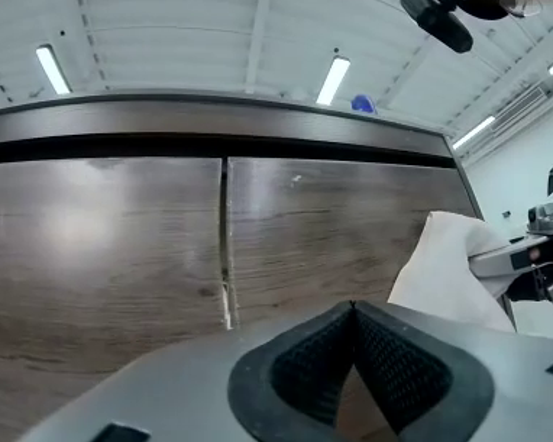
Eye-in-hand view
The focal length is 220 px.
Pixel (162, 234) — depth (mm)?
It's 212 mm away.
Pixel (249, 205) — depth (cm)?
I'd say 23.6 cm.
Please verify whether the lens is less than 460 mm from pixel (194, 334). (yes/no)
Yes.
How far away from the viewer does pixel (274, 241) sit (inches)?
Close to 8.9 in.
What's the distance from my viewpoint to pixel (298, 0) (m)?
Around 1.580 m.
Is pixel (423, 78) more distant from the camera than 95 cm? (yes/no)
Yes.
